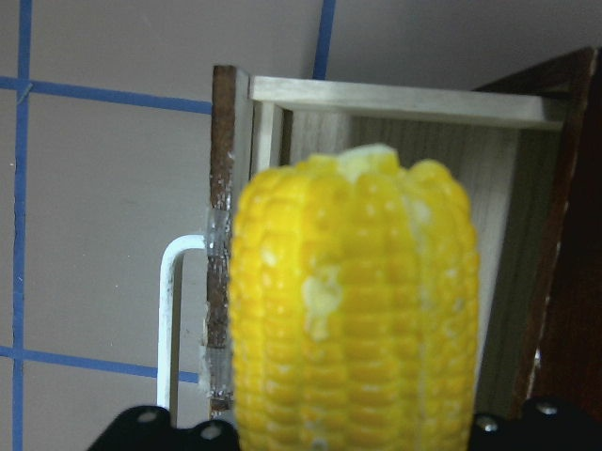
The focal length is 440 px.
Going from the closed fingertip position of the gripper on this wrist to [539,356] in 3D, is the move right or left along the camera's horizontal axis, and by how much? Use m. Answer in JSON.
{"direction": "right", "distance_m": 0.073}

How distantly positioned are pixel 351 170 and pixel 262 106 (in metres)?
0.12

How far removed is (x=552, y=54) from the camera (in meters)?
0.34

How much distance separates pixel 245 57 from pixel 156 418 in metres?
0.30

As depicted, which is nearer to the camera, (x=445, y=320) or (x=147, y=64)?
(x=445, y=320)

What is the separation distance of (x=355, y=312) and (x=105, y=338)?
370 millimetres

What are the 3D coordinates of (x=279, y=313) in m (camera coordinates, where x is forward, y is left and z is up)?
(0.090, 0.005, -0.018)

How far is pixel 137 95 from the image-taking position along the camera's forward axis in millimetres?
356

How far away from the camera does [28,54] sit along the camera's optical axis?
353 millimetres

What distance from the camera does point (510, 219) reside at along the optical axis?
9.33 inches

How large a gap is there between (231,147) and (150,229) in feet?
0.76

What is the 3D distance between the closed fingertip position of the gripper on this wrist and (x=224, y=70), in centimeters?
12.4

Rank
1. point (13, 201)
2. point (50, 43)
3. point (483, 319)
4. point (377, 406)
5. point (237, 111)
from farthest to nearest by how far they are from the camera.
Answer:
point (13, 201) > point (50, 43) > point (483, 319) > point (237, 111) > point (377, 406)

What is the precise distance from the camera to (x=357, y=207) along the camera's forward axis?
88mm

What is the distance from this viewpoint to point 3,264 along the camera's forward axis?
38.5 centimetres

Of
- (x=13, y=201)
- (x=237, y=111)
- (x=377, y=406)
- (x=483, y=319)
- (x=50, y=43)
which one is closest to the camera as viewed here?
(x=377, y=406)

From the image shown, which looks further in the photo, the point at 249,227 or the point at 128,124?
the point at 128,124

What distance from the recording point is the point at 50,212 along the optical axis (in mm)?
375

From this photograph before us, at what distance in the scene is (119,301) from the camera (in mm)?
387

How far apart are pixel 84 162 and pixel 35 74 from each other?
0.260 ft

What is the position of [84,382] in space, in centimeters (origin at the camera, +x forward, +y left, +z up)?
(40.2, 20.2, -14.4)

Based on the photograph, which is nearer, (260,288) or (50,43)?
(260,288)

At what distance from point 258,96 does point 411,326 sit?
5.16 inches

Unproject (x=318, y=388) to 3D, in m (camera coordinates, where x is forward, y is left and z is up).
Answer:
(0.090, -0.003, -0.033)

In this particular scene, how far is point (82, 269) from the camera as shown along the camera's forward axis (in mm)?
383

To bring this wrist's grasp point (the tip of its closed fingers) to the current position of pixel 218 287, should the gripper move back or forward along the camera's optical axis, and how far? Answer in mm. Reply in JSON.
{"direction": "forward", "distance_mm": 22}

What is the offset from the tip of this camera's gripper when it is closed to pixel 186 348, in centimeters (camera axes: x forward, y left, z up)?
(23.3, 11.8, -5.2)
